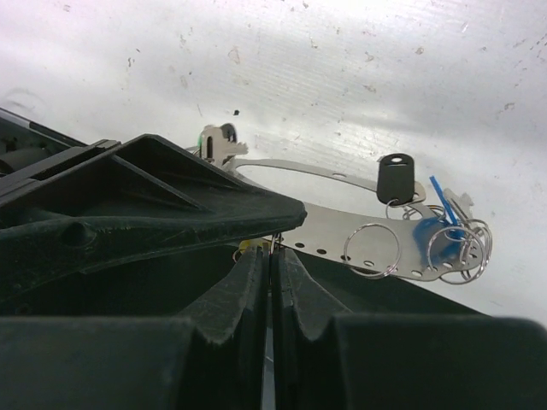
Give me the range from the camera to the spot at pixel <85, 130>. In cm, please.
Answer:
42.0
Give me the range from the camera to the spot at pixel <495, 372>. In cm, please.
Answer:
3.0
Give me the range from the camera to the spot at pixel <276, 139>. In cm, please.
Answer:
34.5
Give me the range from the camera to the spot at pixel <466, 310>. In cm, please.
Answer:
34.7
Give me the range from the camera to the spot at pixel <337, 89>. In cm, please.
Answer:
30.9
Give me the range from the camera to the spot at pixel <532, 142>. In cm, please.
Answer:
27.5
